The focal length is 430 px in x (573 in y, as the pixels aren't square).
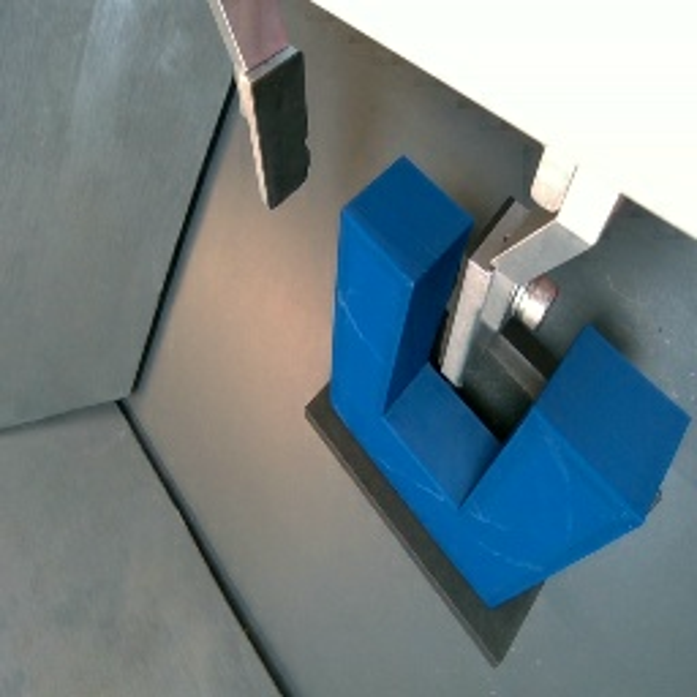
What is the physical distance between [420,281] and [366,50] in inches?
5.71

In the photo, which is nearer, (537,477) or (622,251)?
(537,477)

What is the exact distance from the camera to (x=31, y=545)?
309mm

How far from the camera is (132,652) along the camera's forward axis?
285 millimetres

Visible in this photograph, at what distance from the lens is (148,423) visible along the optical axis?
34.3 cm

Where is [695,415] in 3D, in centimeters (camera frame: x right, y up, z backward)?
(13.8, -2.0, -16.4)

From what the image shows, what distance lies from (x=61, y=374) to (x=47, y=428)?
0.045 meters

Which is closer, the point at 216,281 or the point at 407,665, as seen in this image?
the point at 407,665

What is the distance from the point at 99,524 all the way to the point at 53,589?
4.1 centimetres

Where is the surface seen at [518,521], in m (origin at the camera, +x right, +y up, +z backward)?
(0.056, -0.041, -0.134)

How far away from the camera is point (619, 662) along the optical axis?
0.598ft

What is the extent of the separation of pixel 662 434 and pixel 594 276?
0.282 feet

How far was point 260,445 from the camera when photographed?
0.282 meters

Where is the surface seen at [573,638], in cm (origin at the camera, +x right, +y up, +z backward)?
(10.5, -9.9, -19.1)

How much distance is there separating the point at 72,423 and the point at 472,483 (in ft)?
1.074

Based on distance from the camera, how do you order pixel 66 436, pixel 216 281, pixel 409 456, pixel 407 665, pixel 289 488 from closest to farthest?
pixel 409 456 → pixel 407 665 → pixel 289 488 → pixel 216 281 → pixel 66 436

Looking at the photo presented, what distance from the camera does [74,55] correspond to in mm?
250

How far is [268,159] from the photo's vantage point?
0.155 m

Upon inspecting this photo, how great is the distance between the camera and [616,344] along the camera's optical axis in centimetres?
17.5

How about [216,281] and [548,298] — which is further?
[216,281]

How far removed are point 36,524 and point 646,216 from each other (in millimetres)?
404

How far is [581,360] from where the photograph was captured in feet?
0.373

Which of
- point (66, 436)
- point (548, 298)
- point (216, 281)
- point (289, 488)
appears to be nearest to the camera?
point (548, 298)
